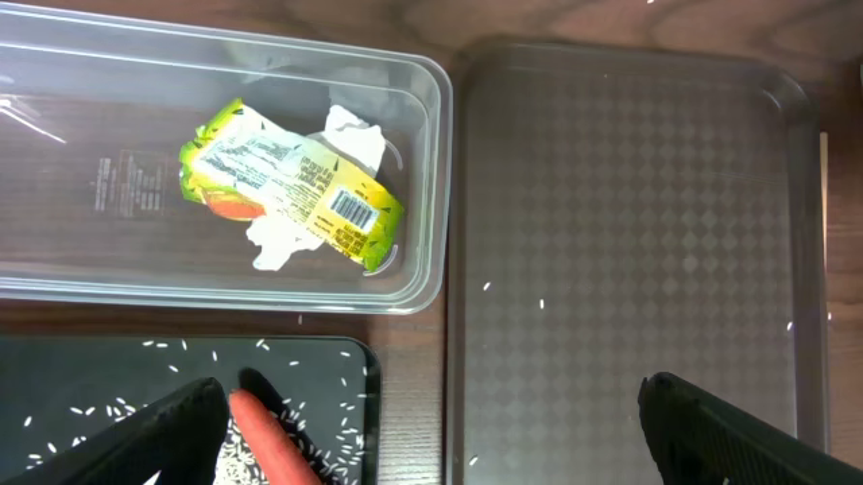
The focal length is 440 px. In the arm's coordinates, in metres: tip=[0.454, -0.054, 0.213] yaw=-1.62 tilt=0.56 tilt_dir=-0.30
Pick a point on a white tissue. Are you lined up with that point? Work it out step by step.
White tissue: pixel (283, 237)
Where the gripper would land: (384, 314)
Gap right in the image ≈ -0.068 m
Gap up in the image ≈ 0.051 m
Image right, in the arm's axes = (cos(yaw), sin(yaw)) = (cos(-1.62), sin(-1.62)) = (-0.049, -0.999)
Image up, in the arm's axes = (-sin(yaw), cos(yaw)) = (0.999, -0.049)
Move = gap right · image right + gap up · image up = -0.068 · (-0.049, -0.999) + 0.051 · (0.999, -0.049) = (0.054, 0.065) m
New position = tip + move = (0.454, -0.054) + (0.054, 0.065) = (0.508, 0.011) m
Distance to move = √(0.054² + 0.065²) = 0.085 m
Lined up (within 0.02 m)? 0.085 ≥ 0.02, so no
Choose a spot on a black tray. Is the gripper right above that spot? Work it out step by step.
Black tray: pixel (637, 268)
Where the gripper would land: (384, 314)
Gap right in the image ≈ 0.194 m
Gap up in the image ≈ 0.035 m
Image right, in the arm's axes = (cos(yaw), sin(yaw)) = (cos(-1.62), sin(-1.62)) = (-0.049, -0.999)
Image up, in the arm's axes = (-sin(yaw), cos(yaw)) = (0.999, -0.049)
Move = gap right · image right + gap up · image up = 0.194 · (-0.049, -0.999) + 0.035 · (0.999, -0.049) = (0.025, -0.196) m
New position = tip + move = (0.454, -0.054) + (0.025, -0.196) = (0.479, -0.250) m
Distance to move = √(0.025² + (-0.196)²) = 0.198 m
Lined up (within 0.02 m)? 0.198 ≥ 0.02, so no
